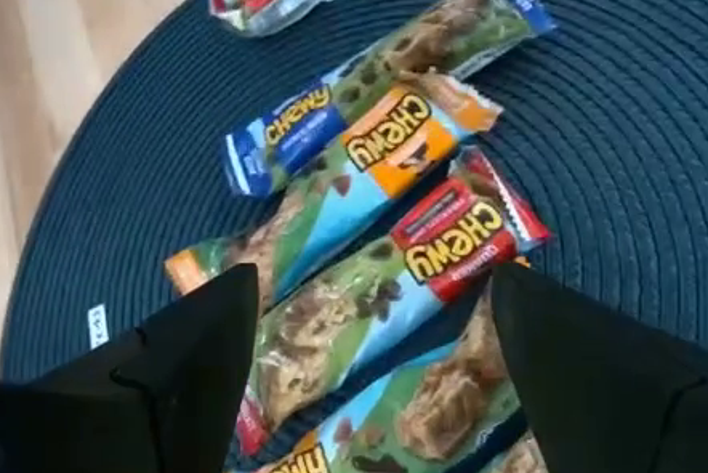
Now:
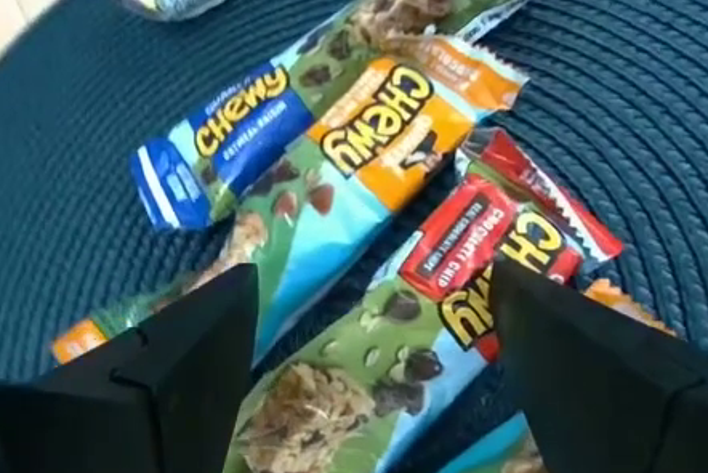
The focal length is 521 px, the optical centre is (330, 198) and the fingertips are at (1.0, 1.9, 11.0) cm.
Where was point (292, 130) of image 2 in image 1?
[330, 133]
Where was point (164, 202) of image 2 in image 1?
[241, 175]
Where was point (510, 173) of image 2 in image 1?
[476, 176]
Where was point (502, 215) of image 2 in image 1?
[463, 202]
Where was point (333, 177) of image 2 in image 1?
[352, 170]
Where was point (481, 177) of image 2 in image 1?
[456, 177]
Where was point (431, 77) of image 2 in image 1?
[431, 103]
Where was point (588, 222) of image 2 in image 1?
[525, 214]
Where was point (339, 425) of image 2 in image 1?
[335, 320]
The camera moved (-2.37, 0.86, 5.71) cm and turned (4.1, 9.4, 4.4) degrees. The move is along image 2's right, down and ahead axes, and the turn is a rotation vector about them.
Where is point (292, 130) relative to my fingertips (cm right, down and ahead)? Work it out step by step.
In image 1: (330, 133)
Lens distortion: small
Without the rotation = (330, 133) rotated by (-4.1, -9.4, -4.4) degrees = (240, 173)
Parallax in x = 240 - 292 = -52 px
Pixels from centre = 240 - 330 = -90 px
Depth = (focal length * move right - pixels from centre * move ahead) / parallax = (521 * (-2.37) - (-90) * 5.71) / (-52) = (-1234.77 - (-513.9)) / (-52) = -720.87 / (-52) = 13.9 cm
Right of the camera = (x - centre x) * depth / focal length = (292 - 330) * 13.9 / 521 = -1.0 cm
Down from the camera = (y - centre y) * depth / focal length = (130 - 198) * 13.9 / 521 = -1.8 cm
Offset = (right, down, depth) - fingertips = (-1.0, -1.8, 13.9) - (1.0, 1.9, 11.0) = (-2.0, -3.7, 2.9) cm
Between the fingers? no
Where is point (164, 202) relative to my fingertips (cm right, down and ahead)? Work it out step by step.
In image 1: (241, 175)
Lens distortion: small, but the point shifts too little to triangulate reliably
Estimated depth ≈ 14.8 cm
Right of the camera = (x - centre x) * depth / focal length = (164 - 330) * 14.8 / 521 = -4.7 cm
Down from the camera = (y - centre y) * depth / focal length = (202 - 198) * 14.8 / 521 = 0.1 cm
Offset = (right, down, depth) - fingertips = (-4.7, 0.1, 14.8) - (1.0, 1.9, 11.0) = (-5.7, -1.8, 3.8) cm
Between the fingers? no
